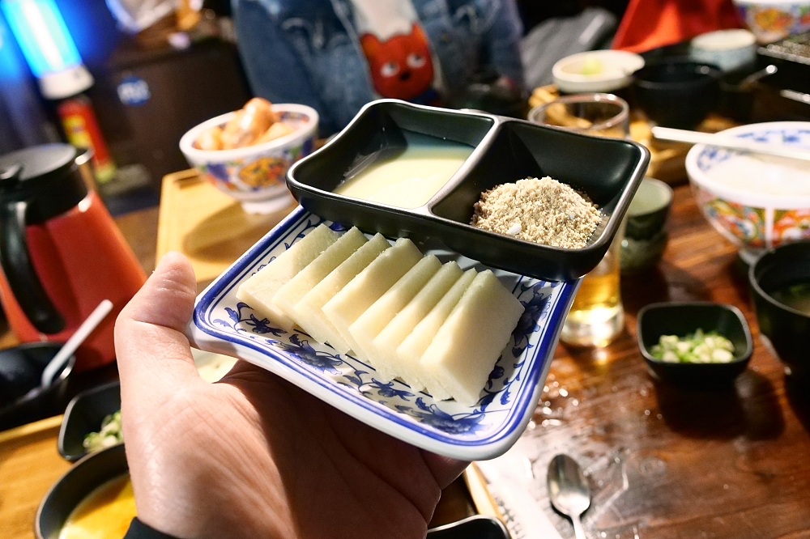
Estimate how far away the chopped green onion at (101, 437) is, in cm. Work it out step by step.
Endpoints: (83, 442), (121, 427)
Physical size ~ 3.0 cm
Apparent size = sqrt((121 - 83)**2 + (442 - 427)**2) = 41 px
Focal length ~ 630 px
Depth = focal length * physical size / apparent size = 630 * 3.0 / 41 = 46.1 cm
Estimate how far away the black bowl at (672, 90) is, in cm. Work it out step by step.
Endpoints: (634, 92), (720, 92)
Physical size ~ 9.0 cm
Apparent size = 720 - 634 = 86 px
Depth = focal length * physical size / apparent size = 630 * 9.0 / 86 = 65.9 cm
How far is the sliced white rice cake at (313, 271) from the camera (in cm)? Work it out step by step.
Endpoints: (353, 227), (288, 317)
Physical size ~ 6.2 cm
Apparent size = sqrt((353 - 288)**2 + (317 - 227)**2) = 111 px
Depth = focal length * physical size / apparent size = 630 * 6.2 / 111 = 35.2 cm
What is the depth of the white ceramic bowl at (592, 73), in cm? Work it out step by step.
Endpoints: (552, 67), (643, 65)
Physical size ~ 11.6 cm
Apparent size = sqrt((643 - 552)**2 + (67 - 65)**2) = 91 px
Depth = focal length * physical size / apparent size = 630 * 11.6 / 91 = 80.3 cm
